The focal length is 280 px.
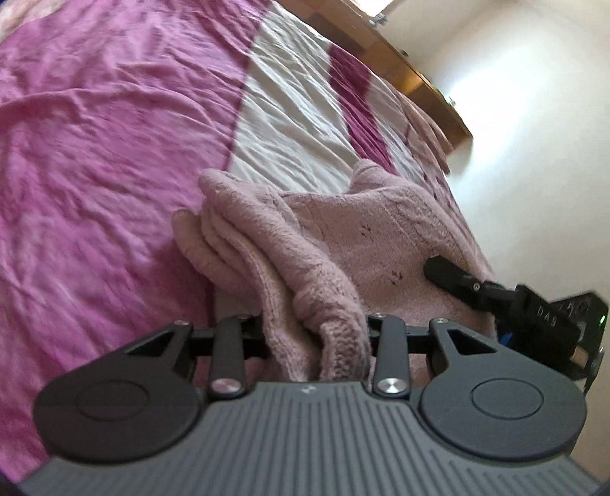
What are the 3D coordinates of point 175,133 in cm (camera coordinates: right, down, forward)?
(-16.2, -12.3, 30.1)

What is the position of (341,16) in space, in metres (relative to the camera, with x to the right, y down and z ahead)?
(0.264, -1.811, 1.835)

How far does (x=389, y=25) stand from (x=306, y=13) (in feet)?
3.469

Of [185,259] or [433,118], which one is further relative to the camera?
[433,118]

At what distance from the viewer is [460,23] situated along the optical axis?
219.0 centimetres

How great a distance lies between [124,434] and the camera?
0.037 metres

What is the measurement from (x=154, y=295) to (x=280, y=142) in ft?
1.072

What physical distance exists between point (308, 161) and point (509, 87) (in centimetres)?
256.0

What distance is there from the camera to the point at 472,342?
76 millimetres

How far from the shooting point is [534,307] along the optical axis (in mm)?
156

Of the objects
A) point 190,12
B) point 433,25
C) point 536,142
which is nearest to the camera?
point 190,12

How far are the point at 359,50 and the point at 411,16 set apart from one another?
89.3 cm

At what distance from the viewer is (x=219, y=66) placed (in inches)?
17.63

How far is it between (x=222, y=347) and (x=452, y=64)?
335.4cm

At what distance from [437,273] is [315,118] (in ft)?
1.598

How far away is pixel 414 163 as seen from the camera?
3.040 feet

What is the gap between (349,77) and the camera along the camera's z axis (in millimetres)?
923

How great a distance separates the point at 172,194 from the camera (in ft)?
0.856

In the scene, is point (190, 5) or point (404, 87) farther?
point (404, 87)

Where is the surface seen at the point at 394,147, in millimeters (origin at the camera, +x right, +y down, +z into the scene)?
(279, -286, 869)

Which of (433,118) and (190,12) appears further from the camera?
(433,118)

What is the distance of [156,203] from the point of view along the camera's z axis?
24.2 centimetres

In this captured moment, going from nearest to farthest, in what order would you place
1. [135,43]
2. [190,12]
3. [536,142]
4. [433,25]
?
1. [135,43]
2. [190,12]
3. [536,142]
4. [433,25]
